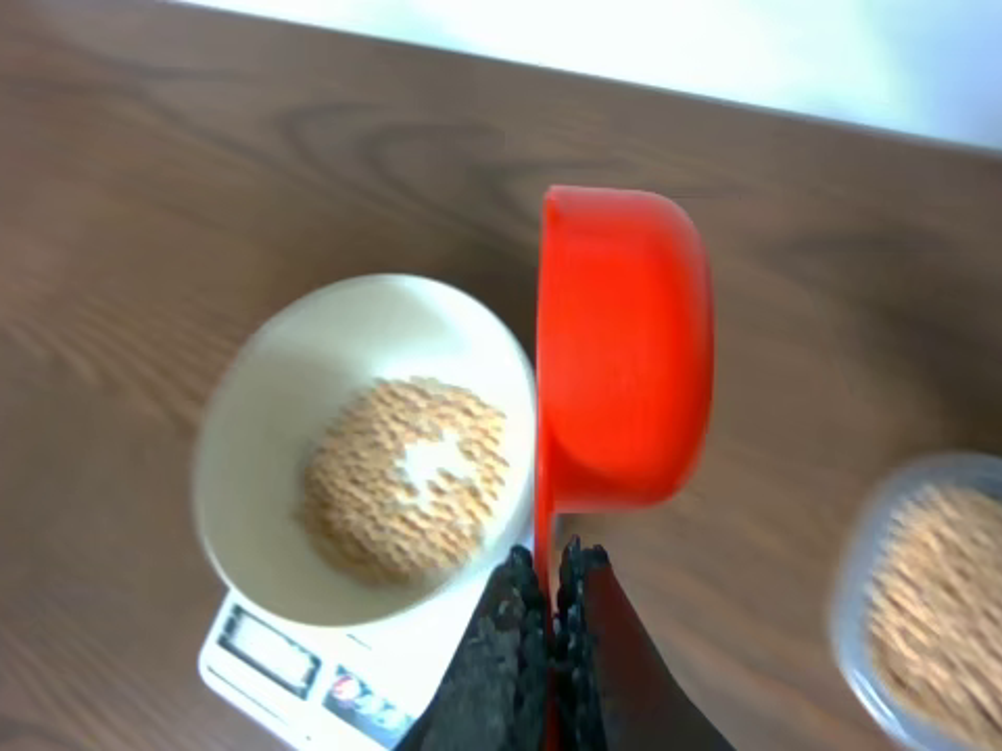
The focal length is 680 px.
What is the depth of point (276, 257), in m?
0.497
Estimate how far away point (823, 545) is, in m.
0.340
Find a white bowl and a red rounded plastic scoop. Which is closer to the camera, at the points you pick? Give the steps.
White bowl: at (378, 326), depth ≈ 36.0 cm
Red rounded plastic scoop: at (625, 368), depth ≈ 9.6 cm
Depths: 9.6 < 36.0
Answer: red rounded plastic scoop
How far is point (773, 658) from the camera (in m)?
0.326
